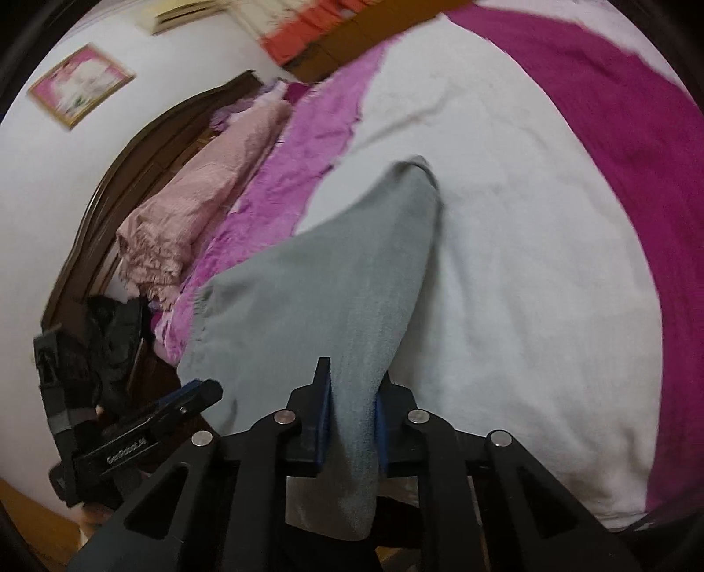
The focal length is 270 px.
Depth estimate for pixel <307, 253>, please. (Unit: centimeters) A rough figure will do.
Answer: 21 cm.
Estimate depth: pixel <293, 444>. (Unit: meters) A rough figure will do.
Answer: 0.07 m.
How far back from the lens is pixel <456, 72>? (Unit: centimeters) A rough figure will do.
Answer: 26 cm.
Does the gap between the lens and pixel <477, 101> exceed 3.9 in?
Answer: Yes.
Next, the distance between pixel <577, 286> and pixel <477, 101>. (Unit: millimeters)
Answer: 223 mm.
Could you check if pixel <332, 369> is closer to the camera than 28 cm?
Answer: Yes.
